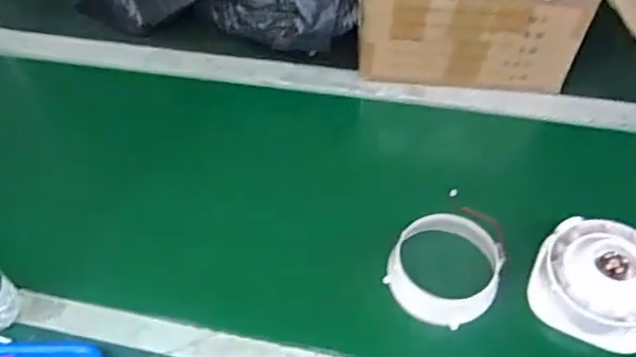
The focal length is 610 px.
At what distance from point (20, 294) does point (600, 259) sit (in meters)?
0.680

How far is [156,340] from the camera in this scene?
683 millimetres

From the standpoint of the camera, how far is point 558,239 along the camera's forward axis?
2.399 ft

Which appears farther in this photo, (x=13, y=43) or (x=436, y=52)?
(x=13, y=43)

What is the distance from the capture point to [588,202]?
41.03 inches

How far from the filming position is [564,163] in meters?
1.023

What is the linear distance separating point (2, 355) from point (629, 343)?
2.287ft

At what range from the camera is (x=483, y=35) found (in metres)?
0.827

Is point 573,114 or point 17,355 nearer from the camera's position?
point 17,355

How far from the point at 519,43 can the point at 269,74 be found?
0.360m

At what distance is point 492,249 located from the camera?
71.6cm

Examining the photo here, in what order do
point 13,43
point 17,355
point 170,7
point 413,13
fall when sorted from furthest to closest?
point 13,43 > point 170,7 > point 413,13 > point 17,355

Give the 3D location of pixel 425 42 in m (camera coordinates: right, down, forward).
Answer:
(0.144, -0.185, 0.841)

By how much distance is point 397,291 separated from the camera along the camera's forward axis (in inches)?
28.55

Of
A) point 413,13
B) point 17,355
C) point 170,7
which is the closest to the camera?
point 17,355

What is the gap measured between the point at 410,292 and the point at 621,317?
0.722 ft

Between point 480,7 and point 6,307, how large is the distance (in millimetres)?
697

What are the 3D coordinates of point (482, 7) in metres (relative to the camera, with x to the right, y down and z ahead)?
(0.206, -0.216, 0.787)

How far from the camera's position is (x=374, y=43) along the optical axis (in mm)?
852

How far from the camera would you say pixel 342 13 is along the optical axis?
0.811 metres

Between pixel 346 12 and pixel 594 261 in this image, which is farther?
pixel 346 12

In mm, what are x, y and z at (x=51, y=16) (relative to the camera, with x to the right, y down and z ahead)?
(-478, -292, 1065)

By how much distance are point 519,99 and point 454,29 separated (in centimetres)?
14.9
